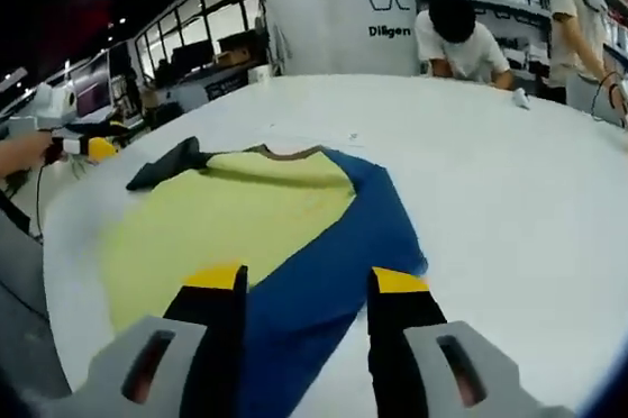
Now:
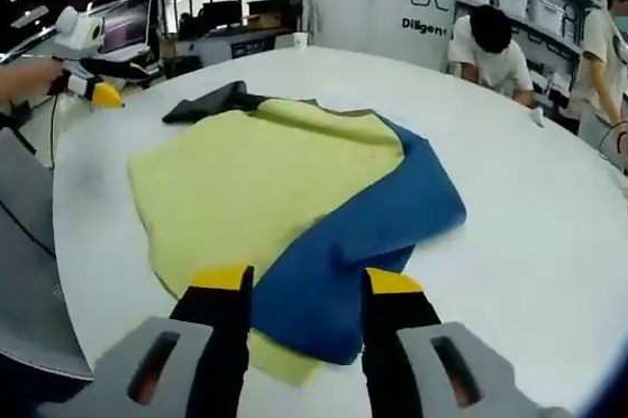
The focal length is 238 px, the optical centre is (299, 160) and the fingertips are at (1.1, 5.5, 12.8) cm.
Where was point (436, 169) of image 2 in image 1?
[391, 204]
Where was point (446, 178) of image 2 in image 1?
[403, 214]
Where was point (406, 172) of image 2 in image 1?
[356, 215]
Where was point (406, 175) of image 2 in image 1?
[356, 219]
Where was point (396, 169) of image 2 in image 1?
[345, 212]
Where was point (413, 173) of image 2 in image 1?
[365, 215]
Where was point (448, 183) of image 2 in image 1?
[405, 221]
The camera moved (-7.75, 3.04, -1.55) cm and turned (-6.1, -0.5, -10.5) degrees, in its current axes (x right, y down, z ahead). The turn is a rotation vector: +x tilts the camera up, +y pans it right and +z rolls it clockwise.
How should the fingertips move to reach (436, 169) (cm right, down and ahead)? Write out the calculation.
Match in image 1: (391, 204)
Lens distortion: too large to triangulate
Depth: about 27.3 cm
Right of the camera: about 17.8 cm
Down from the camera: about 1.1 cm
From the fingertips = (right, down, depth) - fingertips = (17.8, 1.1, 27.3) - (1.1, 5.5, 12.8) = (16.7, -4.4, 14.5) cm
Between the fingers? no
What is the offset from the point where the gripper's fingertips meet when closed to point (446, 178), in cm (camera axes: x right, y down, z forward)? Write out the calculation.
Match in image 1: (403, 214)
Lens distortion: too large to triangulate
Depth: about 25.7 cm
Right of the camera: about 18.4 cm
Down from the camera: about 2.2 cm
From the fingertips = (right, down, depth) - fingertips = (18.4, 2.2, 25.7) - (1.1, 5.5, 12.8) = (17.3, -3.3, 12.9) cm
Between the fingers? no
